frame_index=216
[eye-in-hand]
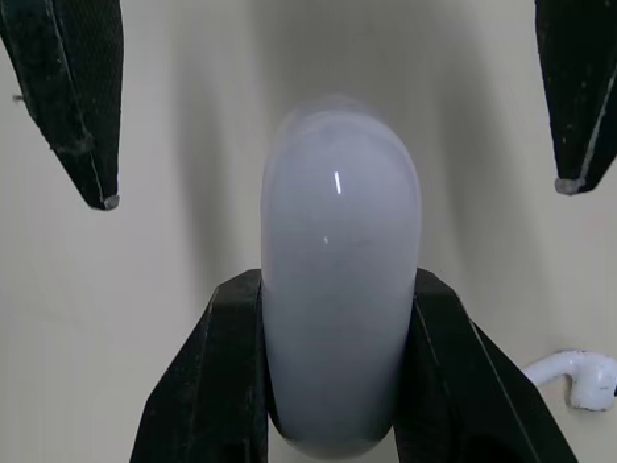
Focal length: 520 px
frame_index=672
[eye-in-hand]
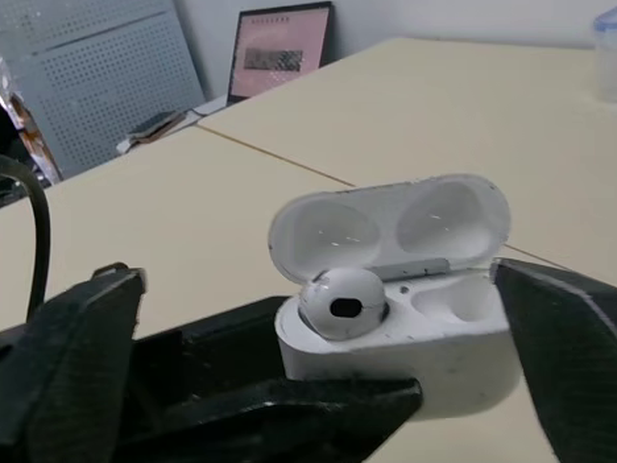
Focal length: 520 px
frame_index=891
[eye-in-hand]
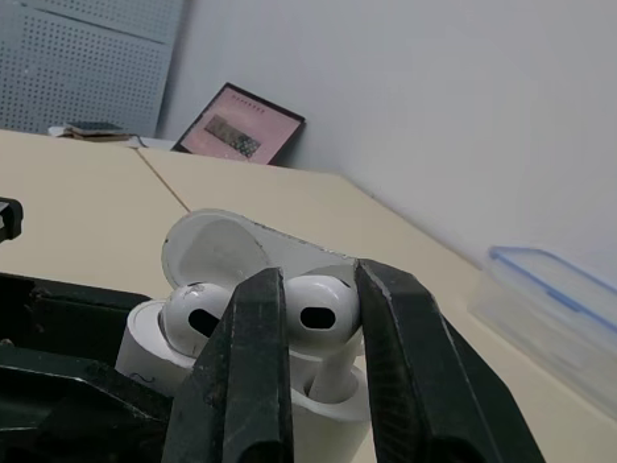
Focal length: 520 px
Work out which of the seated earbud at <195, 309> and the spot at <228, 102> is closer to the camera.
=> seated earbud at <195, 309>
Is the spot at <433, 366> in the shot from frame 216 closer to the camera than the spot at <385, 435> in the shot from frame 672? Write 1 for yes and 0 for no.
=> 1
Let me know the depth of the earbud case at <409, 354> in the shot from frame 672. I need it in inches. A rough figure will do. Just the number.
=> 4
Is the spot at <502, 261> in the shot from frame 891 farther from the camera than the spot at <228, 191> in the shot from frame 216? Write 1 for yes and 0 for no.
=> 1
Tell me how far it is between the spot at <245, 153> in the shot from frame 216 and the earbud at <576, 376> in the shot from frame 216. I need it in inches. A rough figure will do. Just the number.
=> 5
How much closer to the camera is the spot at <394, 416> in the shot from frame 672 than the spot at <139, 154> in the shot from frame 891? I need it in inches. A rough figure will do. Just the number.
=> 23
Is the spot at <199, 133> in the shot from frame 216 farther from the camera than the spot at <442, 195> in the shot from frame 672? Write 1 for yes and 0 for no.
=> 1
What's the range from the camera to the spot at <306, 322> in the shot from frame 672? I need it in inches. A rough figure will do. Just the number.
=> 4
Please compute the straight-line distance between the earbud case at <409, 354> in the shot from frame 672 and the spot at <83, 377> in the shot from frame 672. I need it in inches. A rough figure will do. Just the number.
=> 2
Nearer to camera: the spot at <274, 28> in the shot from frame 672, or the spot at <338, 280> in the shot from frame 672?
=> spot at <338, 280> in the shot from frame 672
